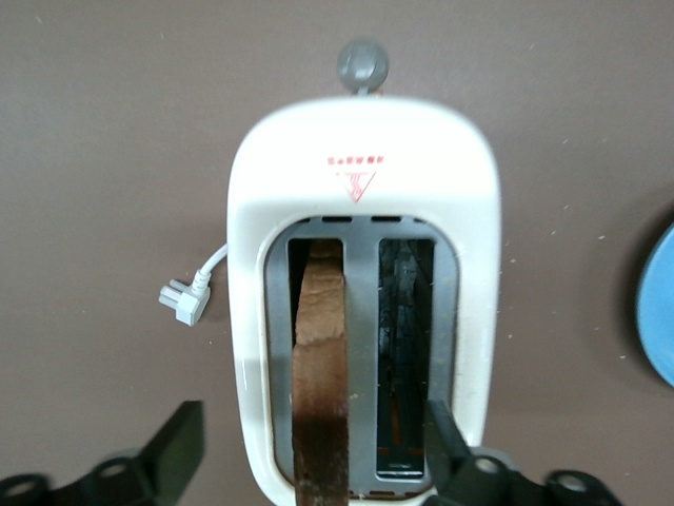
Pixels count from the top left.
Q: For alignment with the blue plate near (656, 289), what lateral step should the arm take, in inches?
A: 10 in to the right, roughly.
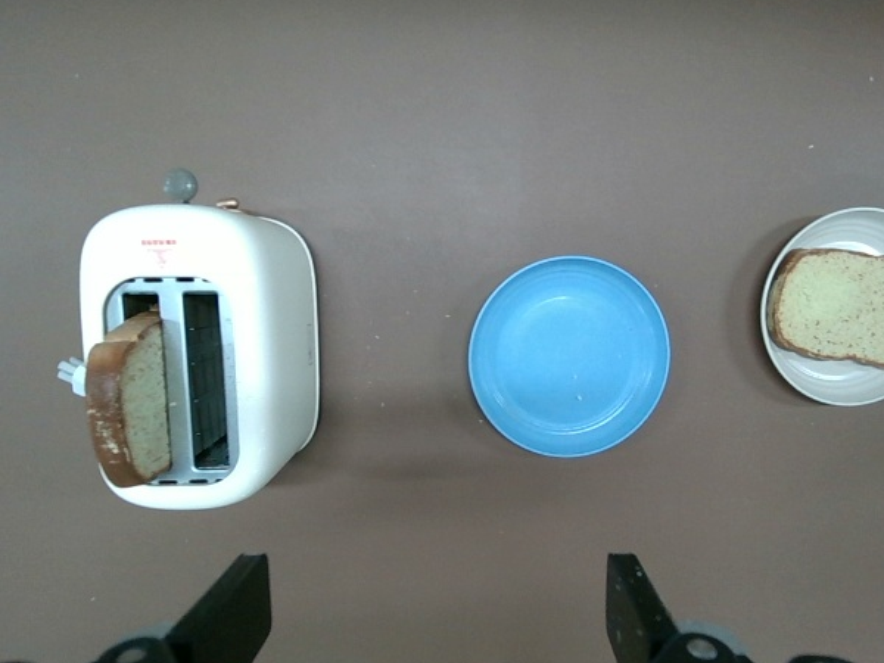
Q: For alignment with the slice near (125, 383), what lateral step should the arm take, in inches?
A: 8 in to the left, roughly.
